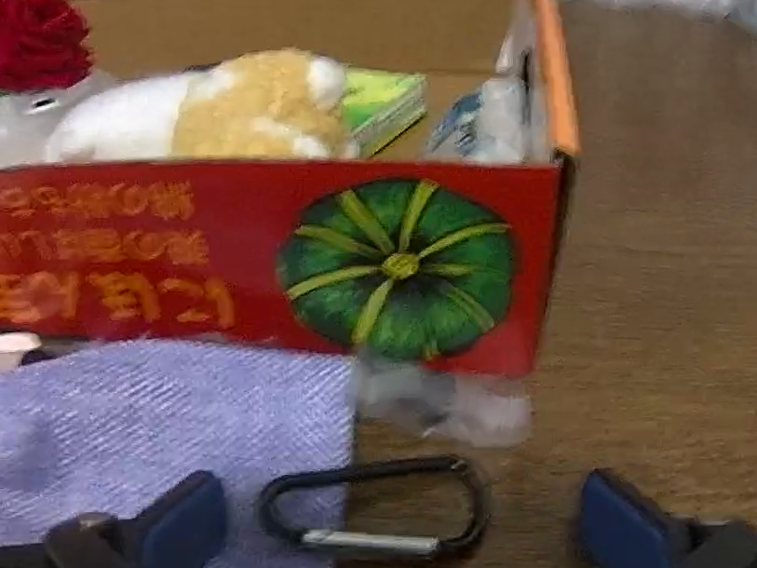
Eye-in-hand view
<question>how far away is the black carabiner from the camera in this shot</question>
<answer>0.168 metres.</answer>
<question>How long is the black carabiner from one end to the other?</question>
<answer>0.054 metres.</answer>
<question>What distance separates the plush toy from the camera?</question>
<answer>0.208 metres.</answer>
